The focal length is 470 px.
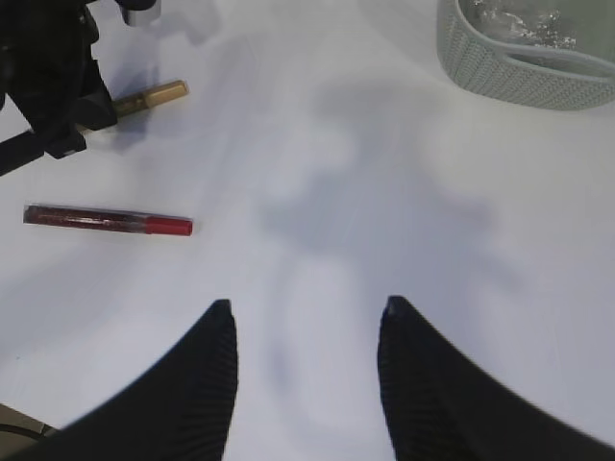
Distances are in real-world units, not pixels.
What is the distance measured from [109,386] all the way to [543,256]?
1.081 ft

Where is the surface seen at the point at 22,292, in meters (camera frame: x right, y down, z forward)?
(-0.220, 0.061, 0.364)

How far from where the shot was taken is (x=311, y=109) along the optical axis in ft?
1.24

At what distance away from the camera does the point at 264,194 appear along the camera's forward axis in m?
0.37

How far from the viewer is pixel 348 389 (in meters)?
0.34

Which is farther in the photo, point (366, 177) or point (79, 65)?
point (366, 177)

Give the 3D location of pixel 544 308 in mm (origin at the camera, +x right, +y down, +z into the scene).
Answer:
(167, 68, 338)

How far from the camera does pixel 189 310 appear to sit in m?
0.35

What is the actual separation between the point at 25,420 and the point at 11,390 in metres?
0.03

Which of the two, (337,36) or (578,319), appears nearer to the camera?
(578,319)

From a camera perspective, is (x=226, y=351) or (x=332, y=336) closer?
(x=226, y=351)

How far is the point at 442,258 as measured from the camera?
0.35 m

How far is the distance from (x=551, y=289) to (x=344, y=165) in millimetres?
174

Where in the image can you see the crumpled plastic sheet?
(525, 25)

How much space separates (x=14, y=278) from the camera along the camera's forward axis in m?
0.37

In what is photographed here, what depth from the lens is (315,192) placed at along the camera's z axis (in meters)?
0.36

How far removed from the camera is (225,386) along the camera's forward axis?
104 mm

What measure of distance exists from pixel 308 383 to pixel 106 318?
6.26 inches
